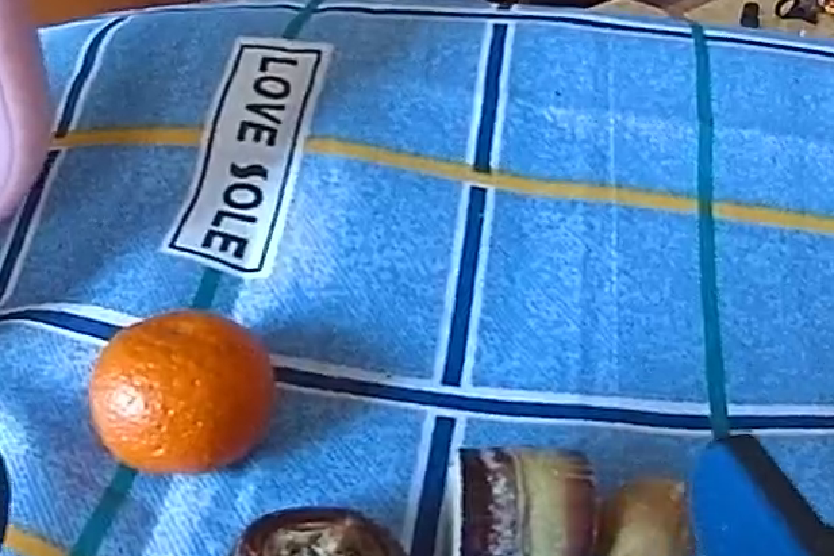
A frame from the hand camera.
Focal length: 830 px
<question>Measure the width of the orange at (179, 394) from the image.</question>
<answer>0.046 m</answer>
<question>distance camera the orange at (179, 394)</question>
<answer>0.188 m</answer>
